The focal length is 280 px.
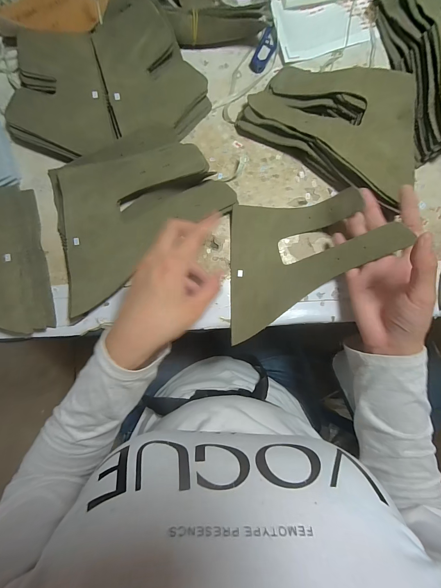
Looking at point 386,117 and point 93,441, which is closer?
point 93,441

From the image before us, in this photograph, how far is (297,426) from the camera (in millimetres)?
338

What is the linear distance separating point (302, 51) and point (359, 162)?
170mm

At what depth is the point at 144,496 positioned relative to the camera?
17.7 cm

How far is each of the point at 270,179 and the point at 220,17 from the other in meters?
0.19

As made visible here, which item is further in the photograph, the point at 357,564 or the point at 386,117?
the point at 386,117

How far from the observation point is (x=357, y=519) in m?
0.17

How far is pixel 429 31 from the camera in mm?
310

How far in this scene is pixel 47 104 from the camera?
0.31 metres

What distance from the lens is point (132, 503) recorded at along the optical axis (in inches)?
6.83

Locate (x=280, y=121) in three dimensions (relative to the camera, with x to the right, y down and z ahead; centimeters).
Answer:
(6.9, -19.5, 31.5)

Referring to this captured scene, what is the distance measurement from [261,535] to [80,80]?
0.45 m

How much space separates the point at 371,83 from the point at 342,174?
0.11 meters

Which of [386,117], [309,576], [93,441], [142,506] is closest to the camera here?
[309,576]

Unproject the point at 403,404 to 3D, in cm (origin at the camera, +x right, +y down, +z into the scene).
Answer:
(18.2, 11.0, 27.6)

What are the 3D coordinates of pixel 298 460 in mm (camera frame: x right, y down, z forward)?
(56, 120, 199)

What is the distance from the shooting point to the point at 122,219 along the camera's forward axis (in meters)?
0.31

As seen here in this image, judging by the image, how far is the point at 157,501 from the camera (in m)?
0.17

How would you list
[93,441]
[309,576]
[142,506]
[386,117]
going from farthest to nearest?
[386,117], [93,441], [142,506], [309,576]

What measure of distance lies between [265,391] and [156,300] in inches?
8.75

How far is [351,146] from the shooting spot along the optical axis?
0.30 meters

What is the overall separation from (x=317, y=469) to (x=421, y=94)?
40.5 centimetres

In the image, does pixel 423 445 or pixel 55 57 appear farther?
pixel 55 57
